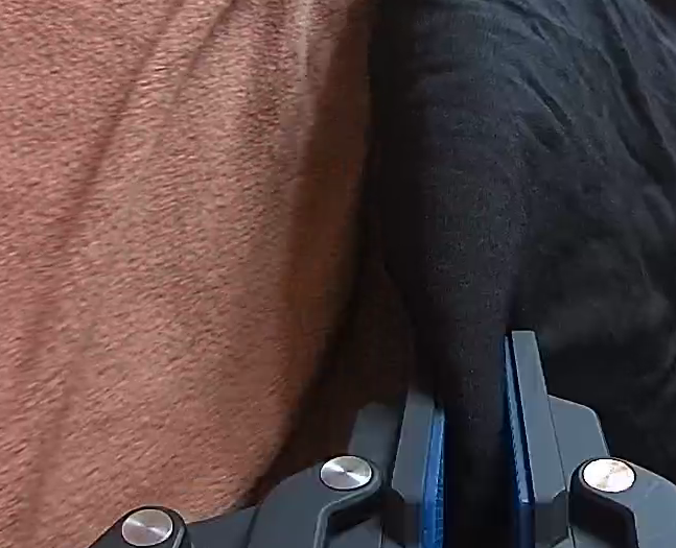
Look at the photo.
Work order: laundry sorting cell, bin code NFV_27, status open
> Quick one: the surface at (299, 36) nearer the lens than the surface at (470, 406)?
No
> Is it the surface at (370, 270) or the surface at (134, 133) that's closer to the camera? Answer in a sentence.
Of the surface at (370, 270) and the surface at (134, 133), the one in front from the camera's view is the surface at (134, 133).
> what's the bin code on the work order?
The bin code is NFV_27.
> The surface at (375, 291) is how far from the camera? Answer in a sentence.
In camera coordinates, the surface at (375, 291) has a depth of 153 millimetres.
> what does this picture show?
A gray gripper with blue inner pads has a fold of black cloth between its jaws, next to a pinkish-brown fuzzy fabric.
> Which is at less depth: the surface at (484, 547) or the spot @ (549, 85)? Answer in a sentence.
The nearer to the camera, of the surface at (484, 547) and the spot @ (549, 85), is the surface at (484, 547).
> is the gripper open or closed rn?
Partly open, with fabric between the jaws
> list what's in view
Pinkish-brown fuzzy fabric, black cloth, gripper jaws
